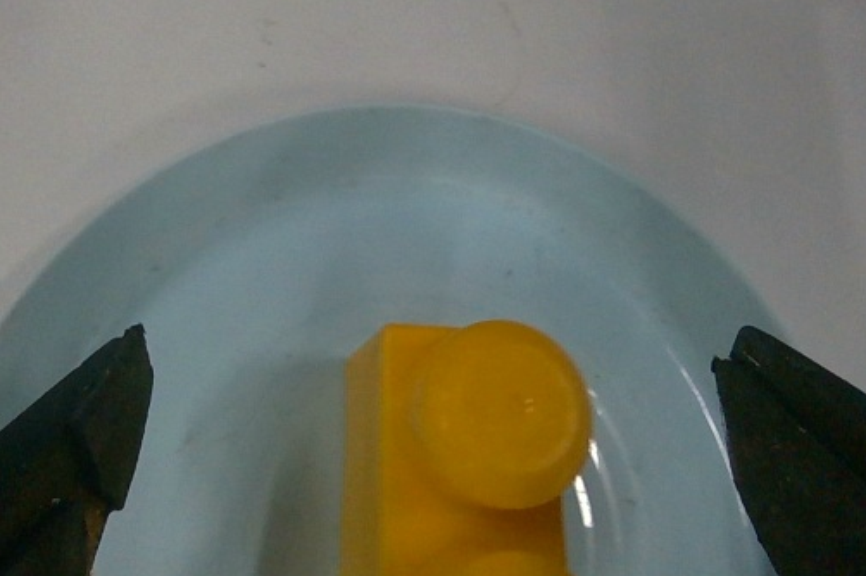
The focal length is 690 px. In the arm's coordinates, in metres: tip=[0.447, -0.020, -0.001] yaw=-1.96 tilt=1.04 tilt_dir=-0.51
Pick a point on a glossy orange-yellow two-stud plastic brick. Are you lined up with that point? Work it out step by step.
Glossy orange-yellow two-stud plastic brick: pixel (470, 459)
Going straight down, the gripper lands at: (433, 363)
Offset right in the picture ≈ 0.004 m
Offset up in the picture ≈ -0.013 m
Picture right, in the arm's axes = (cos(yaw), sin(yaw)) = (cos(-1.96), sin(-1.96)) = (-0.379, -0.925)
Picture up, in the arm's axes = (-sin(yaw), cos(yaw)) = (0.925, -0.379)
Move = offset right × picture right + offset up × picture up = 0.004 × (-0.379, -0.925) + (-0.013) × (0.925, -0.379) = (-0.014, 0.001) m
New position = tip + move = (0.447, -0.020) + (-0.014, 0.001) = (0.433, -0.019) m
Distance to move = √((-0.014)² + 0.001²) = 0.014 m
Lined up (within 0.02 m)? 0.014 < 0.02, so yes
